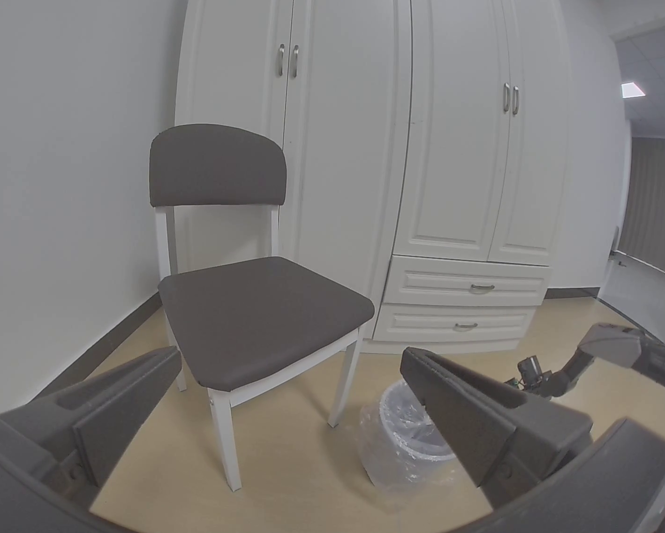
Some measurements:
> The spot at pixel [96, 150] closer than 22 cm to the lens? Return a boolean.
False
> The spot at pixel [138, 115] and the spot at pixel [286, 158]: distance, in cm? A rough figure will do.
I'd say 67 cm.
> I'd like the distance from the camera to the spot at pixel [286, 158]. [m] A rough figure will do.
Roughly 0.71 m.
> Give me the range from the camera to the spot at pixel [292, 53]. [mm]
Estimated at 578 mm.
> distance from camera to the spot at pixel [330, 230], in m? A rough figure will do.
Its depth is about 0.81 m.
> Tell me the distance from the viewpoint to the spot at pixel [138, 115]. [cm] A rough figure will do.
The spot at pixel [138, 115] sits about 65 cm away.
